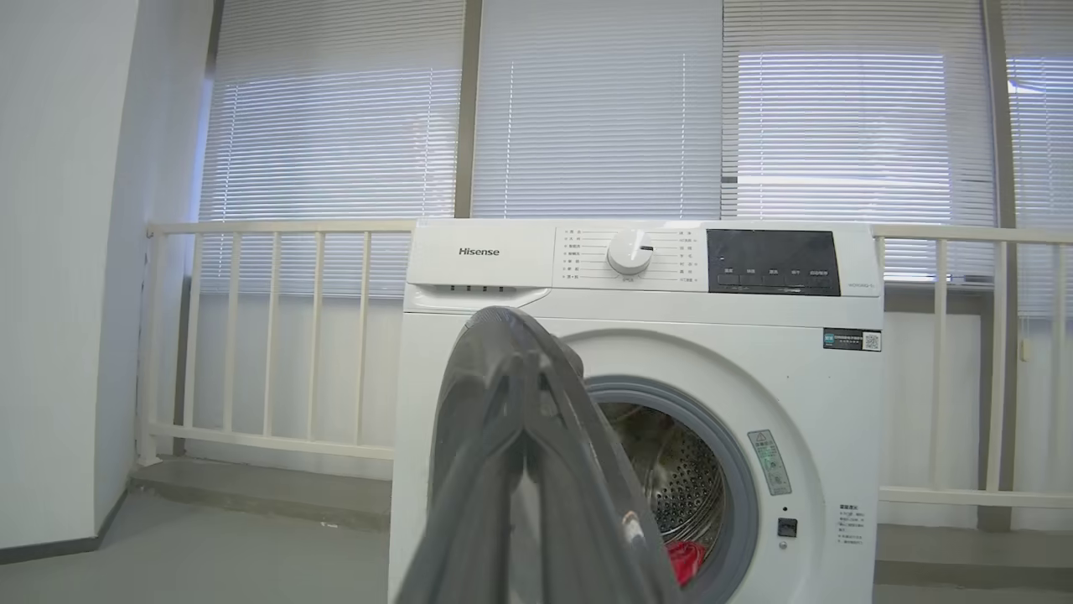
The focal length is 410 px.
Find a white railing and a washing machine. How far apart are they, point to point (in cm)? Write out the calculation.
White railing: at (329, 447), depth ≈ 121.9 cm
Washing machine: at (717, 315), depth ≈ 47.7 cm
Offset across the image ≈ 93.6 cm
Depth offset = 121.9 - 47.7 = 74.2 cm
Distance = √(offset across the image² + depth offset²) = √(93.6² + 74.2²) = 119.4 cm
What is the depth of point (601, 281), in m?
0.51
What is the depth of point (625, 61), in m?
1.31
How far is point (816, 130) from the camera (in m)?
1.20
